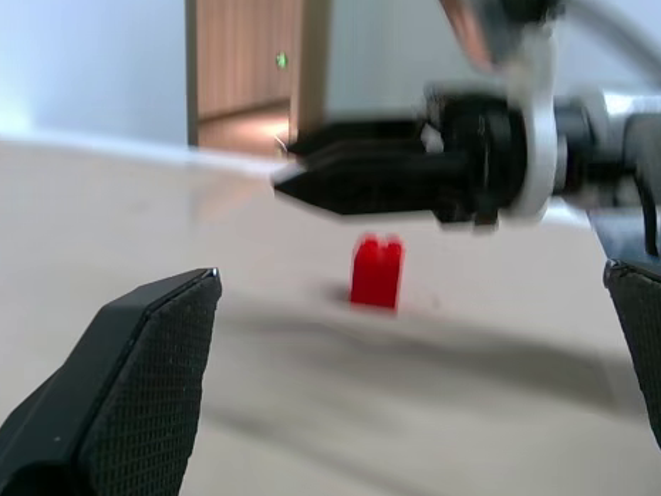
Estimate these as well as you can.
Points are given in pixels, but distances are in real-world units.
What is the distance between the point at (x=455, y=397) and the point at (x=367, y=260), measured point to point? ~11.2 cm
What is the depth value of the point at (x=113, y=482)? ~6.3 cm
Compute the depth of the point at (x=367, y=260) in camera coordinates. ~35.8 cm
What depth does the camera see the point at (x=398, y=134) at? ~29.1 cm
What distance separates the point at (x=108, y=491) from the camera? ~6.2 cm
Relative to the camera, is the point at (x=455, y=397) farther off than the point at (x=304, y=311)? no
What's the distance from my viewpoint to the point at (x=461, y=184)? ~25.6 cm
